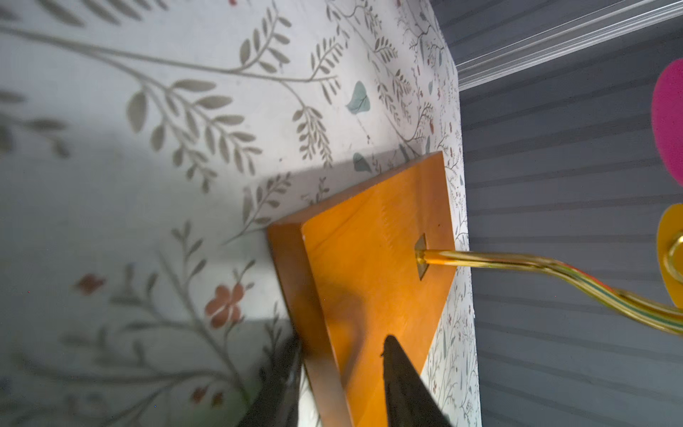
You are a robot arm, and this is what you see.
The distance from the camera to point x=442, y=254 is 6.3 inches.
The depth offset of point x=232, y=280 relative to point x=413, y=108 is -6.4 inches.
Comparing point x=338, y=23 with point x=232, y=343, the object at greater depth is point x=338, y=23.
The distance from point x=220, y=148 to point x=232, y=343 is 2.3 inches.
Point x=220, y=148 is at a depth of 3.1 inches.
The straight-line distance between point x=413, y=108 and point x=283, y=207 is 7.8 inches.
